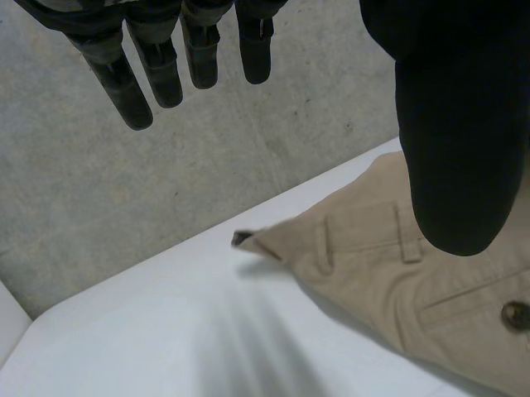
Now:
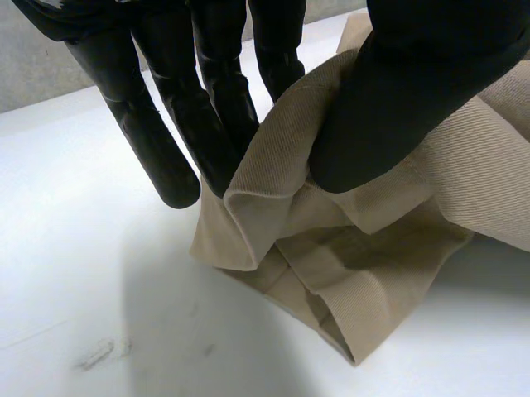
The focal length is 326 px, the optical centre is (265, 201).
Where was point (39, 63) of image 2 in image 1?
[106, 249]
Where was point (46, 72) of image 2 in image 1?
[112, 254]
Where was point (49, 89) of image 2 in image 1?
[113, 268]
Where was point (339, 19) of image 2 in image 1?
[353, 163]
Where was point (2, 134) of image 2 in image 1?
[75, 322]
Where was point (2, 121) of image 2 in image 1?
[76, 305]
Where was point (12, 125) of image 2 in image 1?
[83, 310]
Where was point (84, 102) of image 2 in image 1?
[141, 279]
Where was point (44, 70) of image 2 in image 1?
[110, 253]
